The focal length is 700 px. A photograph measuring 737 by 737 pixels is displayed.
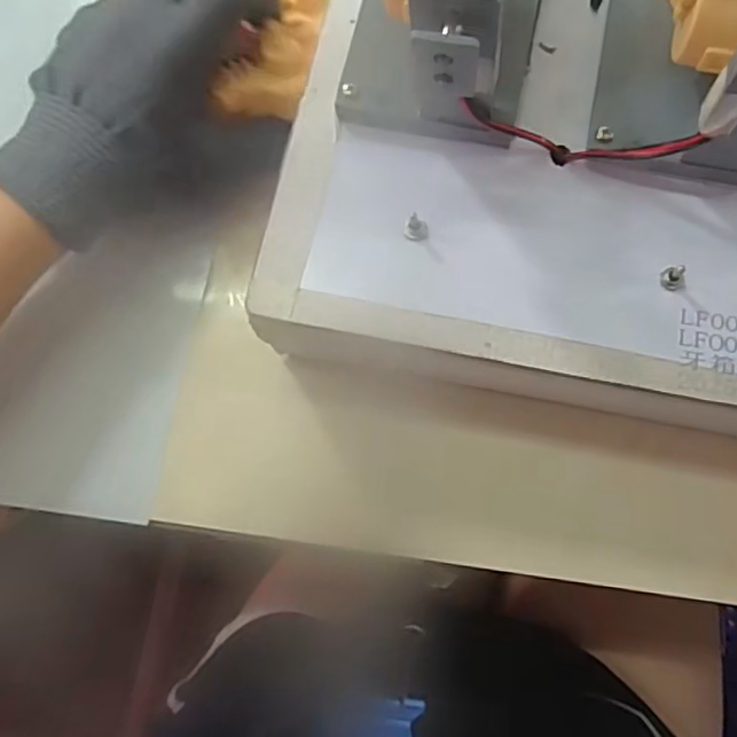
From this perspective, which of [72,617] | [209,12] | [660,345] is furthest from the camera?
[72,617]

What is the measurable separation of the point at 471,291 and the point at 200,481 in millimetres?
156

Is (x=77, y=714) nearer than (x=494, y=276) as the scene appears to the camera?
No

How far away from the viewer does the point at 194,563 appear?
19.68 inches

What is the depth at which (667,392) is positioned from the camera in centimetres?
24.1

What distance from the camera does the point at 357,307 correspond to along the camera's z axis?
263 millimetres

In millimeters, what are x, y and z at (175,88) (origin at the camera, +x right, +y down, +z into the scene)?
(-78, -118, 298)

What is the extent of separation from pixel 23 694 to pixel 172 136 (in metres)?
0.322

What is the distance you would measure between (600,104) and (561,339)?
96mm

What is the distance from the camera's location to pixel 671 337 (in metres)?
0.244

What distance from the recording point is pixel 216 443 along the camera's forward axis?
33.6cm

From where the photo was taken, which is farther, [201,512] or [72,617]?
[72,617]

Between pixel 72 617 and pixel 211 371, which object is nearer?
pixel 211 371

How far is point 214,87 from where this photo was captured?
1.002 feet

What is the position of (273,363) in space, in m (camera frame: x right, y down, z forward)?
(-0.041, -0.004, 0.335)

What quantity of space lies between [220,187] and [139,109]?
1.81 inches

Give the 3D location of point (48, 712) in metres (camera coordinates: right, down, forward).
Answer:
(-0.174, 0.189, 0.446)

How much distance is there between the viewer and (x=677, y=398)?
243mm

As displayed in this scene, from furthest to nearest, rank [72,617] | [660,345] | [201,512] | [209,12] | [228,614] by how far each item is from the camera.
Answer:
[228,614], [72,617], [201,512], [209,12], [660,345]

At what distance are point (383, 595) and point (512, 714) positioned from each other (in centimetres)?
9.9

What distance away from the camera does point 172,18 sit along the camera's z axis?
11.32 inches

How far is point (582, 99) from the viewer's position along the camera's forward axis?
0.860ft

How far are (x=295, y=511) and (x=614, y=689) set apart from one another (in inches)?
8.71
